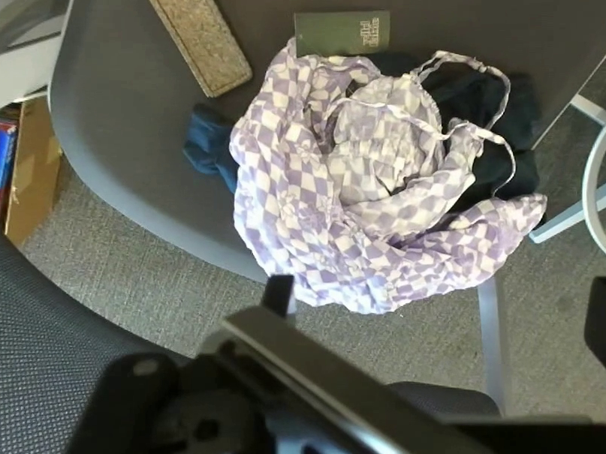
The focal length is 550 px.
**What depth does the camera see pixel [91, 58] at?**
20.9 inches

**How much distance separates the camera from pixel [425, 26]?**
21.5 inches

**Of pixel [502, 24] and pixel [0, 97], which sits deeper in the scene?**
Pixel [0, 97]

